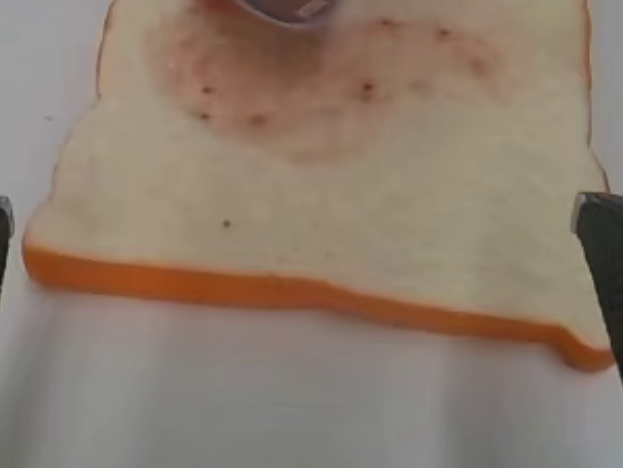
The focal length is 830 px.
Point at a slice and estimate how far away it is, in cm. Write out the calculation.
Location: (385, 166)
Edges: (105, 36), (589, 111)
Apparent span = sqrt((589 - 105)^2 + (111 - 36)^2) = 490 px
Real span ≈ 10.0 cm
Distance = focal length * real span / apparent span = 830 * 10.0 / 490 = 16.9 cm
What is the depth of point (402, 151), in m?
0.157
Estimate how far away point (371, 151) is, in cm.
15.7
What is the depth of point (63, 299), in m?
0.157
